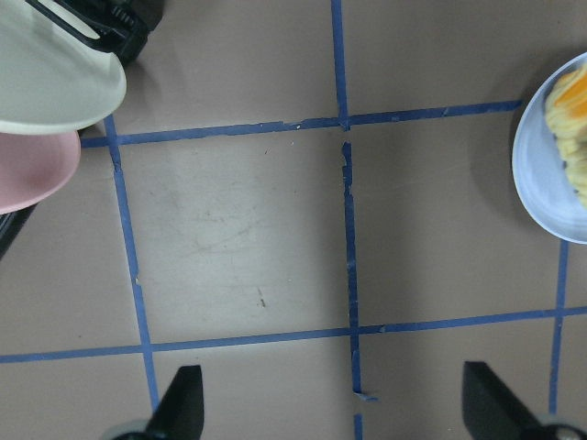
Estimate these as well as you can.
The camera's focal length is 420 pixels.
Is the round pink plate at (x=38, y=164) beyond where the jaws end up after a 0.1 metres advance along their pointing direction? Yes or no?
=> yes
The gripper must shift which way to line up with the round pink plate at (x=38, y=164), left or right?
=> left
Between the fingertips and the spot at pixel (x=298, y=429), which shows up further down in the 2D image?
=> the spot at pixel (x=298, y=429)
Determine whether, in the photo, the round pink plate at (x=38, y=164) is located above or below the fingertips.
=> above
